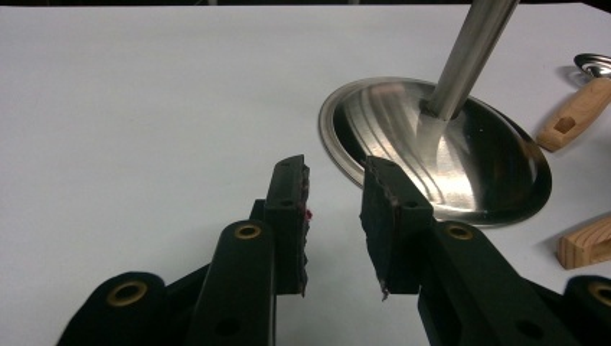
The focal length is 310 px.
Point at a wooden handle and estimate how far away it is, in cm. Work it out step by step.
Position in the image: (569, 121)
Endpoints: (565, 103), (589, 126)
Size in the image = sqrt((589 - 565)**2 + (126 - 103)**2) = 33 px
Real size ~ 2.2 cm
Distance = focal length * real size / size in the image = 310 * 2.2 / 33 = 20.7 cm
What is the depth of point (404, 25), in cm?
35.5
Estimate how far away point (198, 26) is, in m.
0.293
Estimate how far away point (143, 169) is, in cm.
16.1
